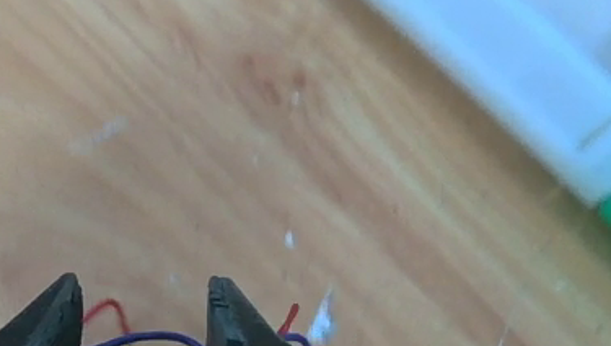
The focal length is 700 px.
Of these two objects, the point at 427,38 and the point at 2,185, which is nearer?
the point at 2,185

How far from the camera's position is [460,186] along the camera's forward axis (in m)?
0.249

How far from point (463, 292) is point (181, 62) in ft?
0.395

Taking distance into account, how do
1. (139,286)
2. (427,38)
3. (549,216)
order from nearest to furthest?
(139,286) → (427,38) → (549,216)

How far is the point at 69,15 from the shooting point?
0.239 m

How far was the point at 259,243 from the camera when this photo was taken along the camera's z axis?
224 millimetres

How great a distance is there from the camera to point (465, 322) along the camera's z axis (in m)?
0.231

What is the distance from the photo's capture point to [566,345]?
236 mm

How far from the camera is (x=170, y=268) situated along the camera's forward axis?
214 millimetres

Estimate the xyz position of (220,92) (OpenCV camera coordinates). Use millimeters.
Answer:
(-30, -28, 242)

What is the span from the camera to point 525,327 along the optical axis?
0.235 meters

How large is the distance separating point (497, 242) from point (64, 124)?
14.8cm

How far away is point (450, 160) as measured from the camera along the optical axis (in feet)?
0.829

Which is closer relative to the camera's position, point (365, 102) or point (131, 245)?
point (131, 245)

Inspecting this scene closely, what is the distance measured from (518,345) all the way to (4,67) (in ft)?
0.625

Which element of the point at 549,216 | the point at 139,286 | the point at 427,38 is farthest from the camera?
the point at 549,216

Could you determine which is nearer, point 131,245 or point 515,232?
point 131,245

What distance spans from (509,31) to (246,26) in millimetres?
87

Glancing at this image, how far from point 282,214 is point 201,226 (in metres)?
0.027

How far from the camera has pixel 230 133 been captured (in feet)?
0.776

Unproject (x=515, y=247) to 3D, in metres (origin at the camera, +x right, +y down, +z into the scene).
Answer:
(0.067, 0.025, 0.246)

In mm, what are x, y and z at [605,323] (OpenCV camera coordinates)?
(94, 49, 243)

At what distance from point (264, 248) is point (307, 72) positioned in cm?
6.7
